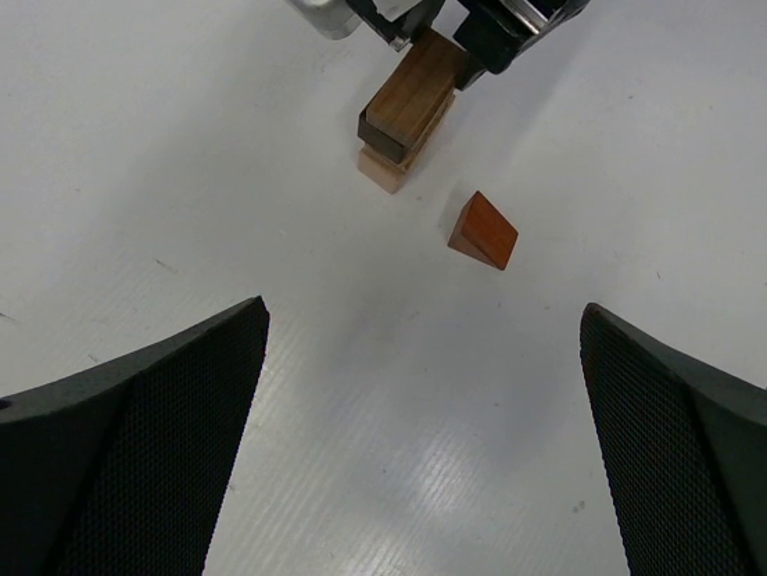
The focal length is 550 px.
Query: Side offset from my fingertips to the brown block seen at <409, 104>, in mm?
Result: left by 12 mm
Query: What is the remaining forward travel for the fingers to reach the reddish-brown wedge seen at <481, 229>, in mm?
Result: 140 mm
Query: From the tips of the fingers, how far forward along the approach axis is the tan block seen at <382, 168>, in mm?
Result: 164 mm
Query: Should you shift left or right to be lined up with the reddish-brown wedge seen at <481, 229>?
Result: right
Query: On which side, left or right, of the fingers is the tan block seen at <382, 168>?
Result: left
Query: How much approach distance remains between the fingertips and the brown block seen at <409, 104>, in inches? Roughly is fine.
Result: 6 in
